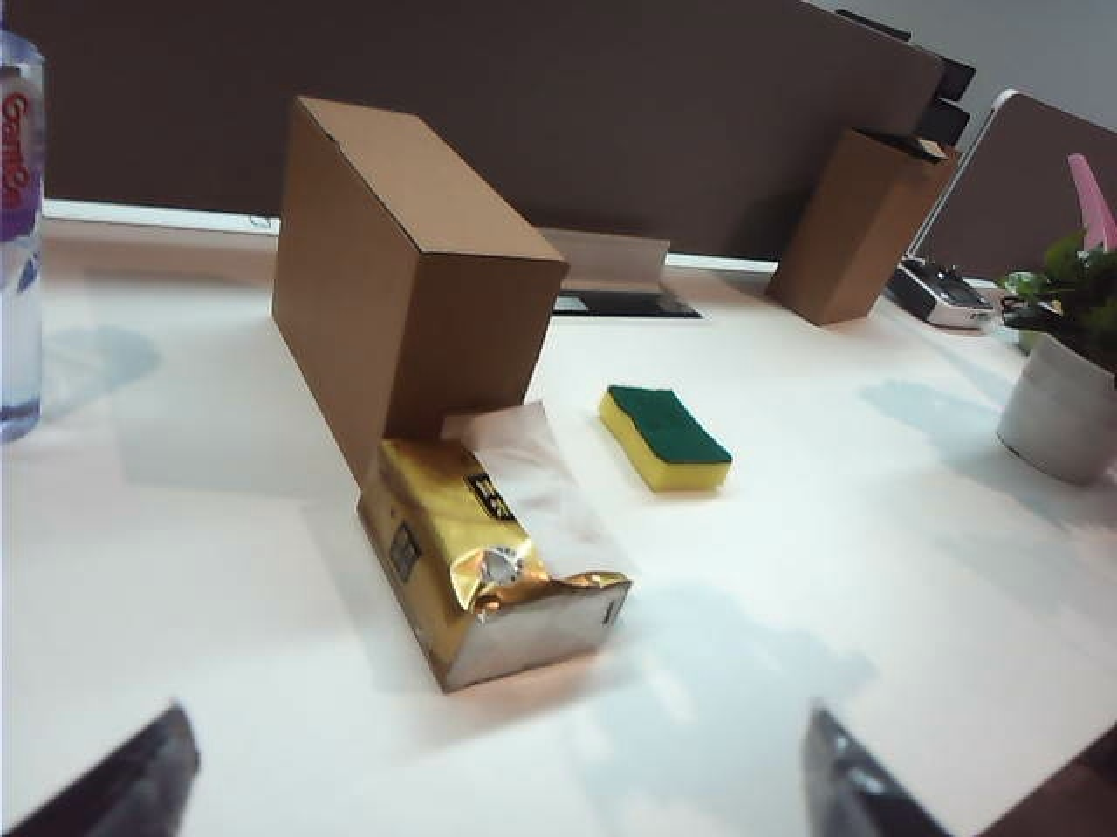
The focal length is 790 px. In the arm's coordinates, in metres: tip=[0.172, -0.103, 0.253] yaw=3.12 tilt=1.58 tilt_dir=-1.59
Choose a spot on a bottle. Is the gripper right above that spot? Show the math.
Bottle: at (21, 61)
Spot straight below the gripper: below the image
Offset right in the image ≈ -0.239 m
Offset up in the image ≈ 0.305 m
Image right, in the arm's axes = (cos(yaw), sin(yaw)) = (cos(3.12), sin(3.12)) = (-1.000, 0.022)
Image up, in the arm's axes = (-sin(yaw), cos(yaw)) = (-0.022, -1.000)
Move = offset right · image right + offset up · image up = -0.239 · (-1.000, 0.022) + 0.305 · (-0.022, -1.000) = (0.232, -0.310) m
Target = tip + move = (0.172, -0.103) + (0.232, -0.310) = (0.404, -0.413) m
Length of the move = √(0.232² + (-0.310)²) = 0.387 m
Lined up (within 0.02 m)? 0.387 ≥ 0.02, so no
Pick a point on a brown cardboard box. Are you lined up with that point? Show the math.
Brown cardboard box: at (416, 288)
Spot straight below the gripper: below the image
Offset right in the image ≈ -0.059 m
Offset up in the image ≈ 0.328 m
Image right, in the arm's axes = (cos(yaw), sin(yaw)) = (cos(3.12), sin(3.12)) = (-1.000, 0.022)
Image up, in the arm's axes = (-sin(yaw), cos(yaw)) = (-0.022, -1.000)
Move = offset right · image right + offset up · image up = -0.059 · (-1.000, 0.022) + 0.328 · (-0.022, -1.000) = (0.052, -0.329) m
Target = tip + move = (0.172, -0.103) + (0.052, -0.329) = (0.224, -0.432) m
Length of the move = √(0.052² + (-0.329)²) = 0.333 m
Lined up (within 0.02 m)? 0.333 ≥ 0.02, so no
